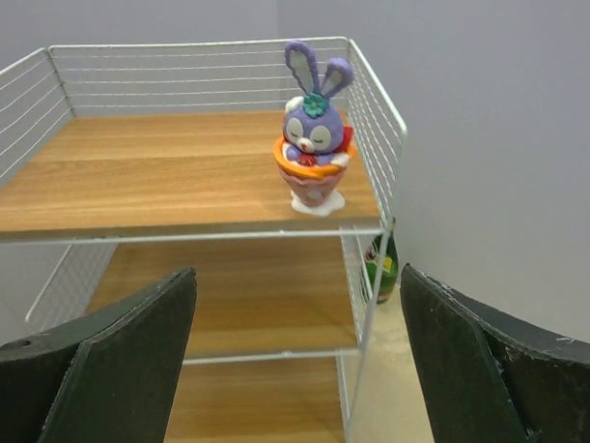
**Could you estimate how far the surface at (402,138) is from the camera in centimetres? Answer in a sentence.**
I'd estimate 22.1 cm.

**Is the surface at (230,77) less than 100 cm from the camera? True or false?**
True.

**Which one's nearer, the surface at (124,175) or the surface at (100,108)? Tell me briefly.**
The surface at (124,175), it seems.

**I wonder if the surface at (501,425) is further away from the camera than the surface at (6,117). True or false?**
False.

